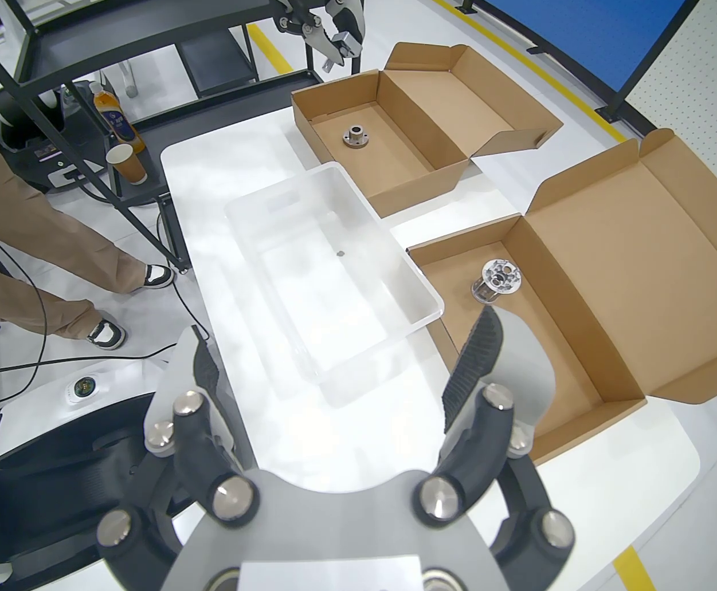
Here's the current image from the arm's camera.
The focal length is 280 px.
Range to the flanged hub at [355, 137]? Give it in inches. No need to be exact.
About 23 inches
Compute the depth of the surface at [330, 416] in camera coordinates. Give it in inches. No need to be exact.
About 15 inches
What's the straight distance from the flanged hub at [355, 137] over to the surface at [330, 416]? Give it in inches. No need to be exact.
About 21 inches
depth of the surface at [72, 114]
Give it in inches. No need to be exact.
About 40 inches
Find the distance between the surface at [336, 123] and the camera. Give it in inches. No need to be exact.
About 24 inches
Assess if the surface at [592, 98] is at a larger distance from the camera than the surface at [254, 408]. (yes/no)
Yes
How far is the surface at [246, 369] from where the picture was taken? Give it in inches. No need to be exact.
About 16 inches
